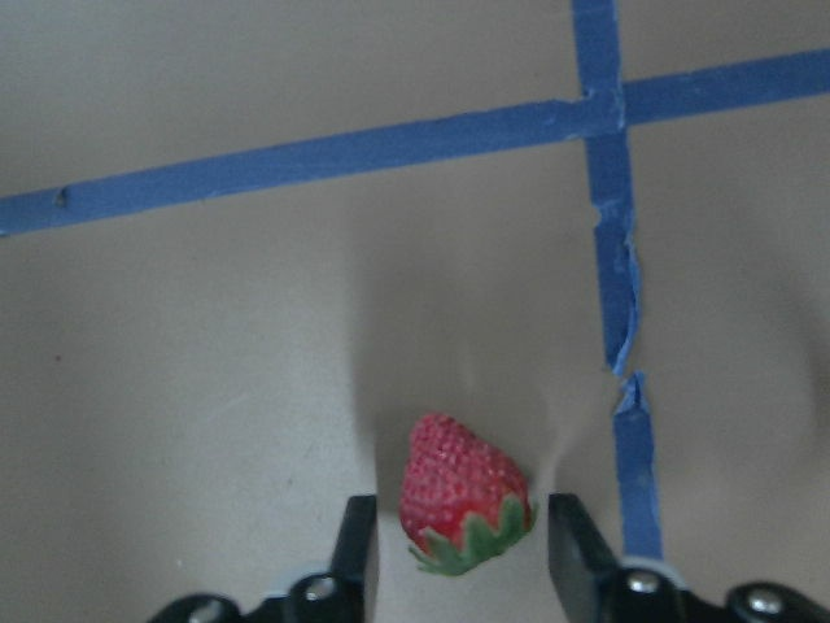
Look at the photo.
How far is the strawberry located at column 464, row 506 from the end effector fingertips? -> approximately 1.2 in
